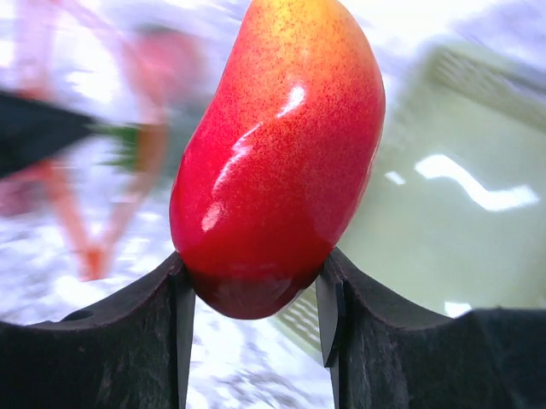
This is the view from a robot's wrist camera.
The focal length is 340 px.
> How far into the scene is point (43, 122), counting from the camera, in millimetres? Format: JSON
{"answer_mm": 251}
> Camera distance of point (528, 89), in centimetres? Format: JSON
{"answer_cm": 25}
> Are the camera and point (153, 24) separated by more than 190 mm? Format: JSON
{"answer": true}
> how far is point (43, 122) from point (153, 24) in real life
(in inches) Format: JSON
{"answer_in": 11}
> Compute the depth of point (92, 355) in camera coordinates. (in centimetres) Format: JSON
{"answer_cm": 5}
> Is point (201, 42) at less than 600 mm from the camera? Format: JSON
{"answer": true}
